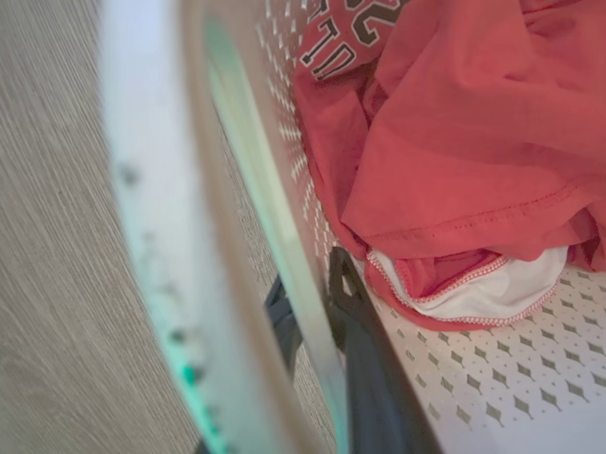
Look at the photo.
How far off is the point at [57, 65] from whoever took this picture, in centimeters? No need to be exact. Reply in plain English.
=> The point at [57, 65] lies at roughly 19cm from the camera.
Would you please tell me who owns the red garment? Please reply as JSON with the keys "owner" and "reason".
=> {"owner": null, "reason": "I'm sorry, but the photo does not show who owns the red garment, so I can't tell."}
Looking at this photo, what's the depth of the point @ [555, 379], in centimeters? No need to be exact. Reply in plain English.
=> From where the picture was taken, the point @ [555, 379] is about 14cm away.
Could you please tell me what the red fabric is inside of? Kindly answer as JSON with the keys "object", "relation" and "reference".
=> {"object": "red fabric", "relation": "in", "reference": "white perforated basket"}
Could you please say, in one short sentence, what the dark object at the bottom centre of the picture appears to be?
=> It appears to be the dark fingers of a gripper.
